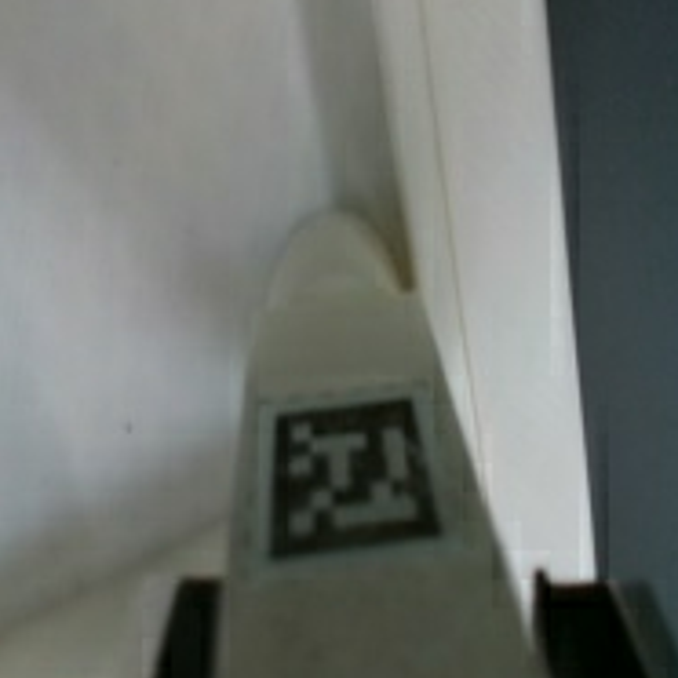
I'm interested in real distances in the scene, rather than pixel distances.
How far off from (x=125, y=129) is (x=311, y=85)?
0.041m

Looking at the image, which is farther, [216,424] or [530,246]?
[216,424]

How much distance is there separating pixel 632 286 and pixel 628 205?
0.012 meters

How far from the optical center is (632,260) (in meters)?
0.140

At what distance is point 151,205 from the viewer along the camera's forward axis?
13.0cm

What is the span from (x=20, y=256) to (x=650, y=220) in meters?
0.147

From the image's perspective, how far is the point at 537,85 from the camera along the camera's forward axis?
102 millimetres

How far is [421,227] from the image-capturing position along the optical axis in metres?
0.107

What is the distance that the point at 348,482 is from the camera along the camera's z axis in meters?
0.066

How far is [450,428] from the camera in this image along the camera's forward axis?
7.1 cm

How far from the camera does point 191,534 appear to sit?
5.79 inches

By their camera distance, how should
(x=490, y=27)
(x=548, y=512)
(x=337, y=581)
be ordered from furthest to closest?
(x=548, y=512), (x=490, y=27), (x=337, y=581)

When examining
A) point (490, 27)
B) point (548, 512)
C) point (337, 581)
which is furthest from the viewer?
point (548, 512)

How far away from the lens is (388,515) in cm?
6.3

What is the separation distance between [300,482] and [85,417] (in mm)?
92

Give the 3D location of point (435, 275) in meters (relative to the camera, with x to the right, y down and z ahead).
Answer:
(0.018, -0.007, 0.109)

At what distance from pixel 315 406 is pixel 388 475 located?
0.013 m

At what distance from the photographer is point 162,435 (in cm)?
14.1

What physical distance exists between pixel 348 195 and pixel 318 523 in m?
0.074

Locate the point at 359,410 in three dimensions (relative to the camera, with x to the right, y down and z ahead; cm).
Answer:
(0.3, 0.5, 7.4)

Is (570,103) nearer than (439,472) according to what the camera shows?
No

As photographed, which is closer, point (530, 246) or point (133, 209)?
point (530, 246)

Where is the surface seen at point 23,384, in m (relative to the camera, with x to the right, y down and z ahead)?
(-0.074, 0.006, 0.137)
